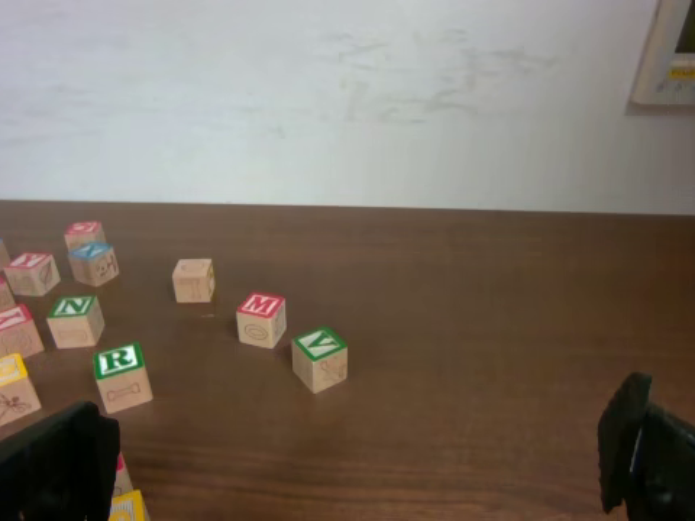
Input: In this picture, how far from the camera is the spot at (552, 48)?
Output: 53.3 cm
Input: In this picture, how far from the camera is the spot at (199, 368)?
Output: 35.4 cm
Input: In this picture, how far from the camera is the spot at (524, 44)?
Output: 53.2 cm
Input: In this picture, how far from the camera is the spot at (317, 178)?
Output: 61.1 cm
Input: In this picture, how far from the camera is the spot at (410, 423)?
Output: 31.3 cm
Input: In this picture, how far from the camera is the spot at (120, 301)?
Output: 42.6 cm
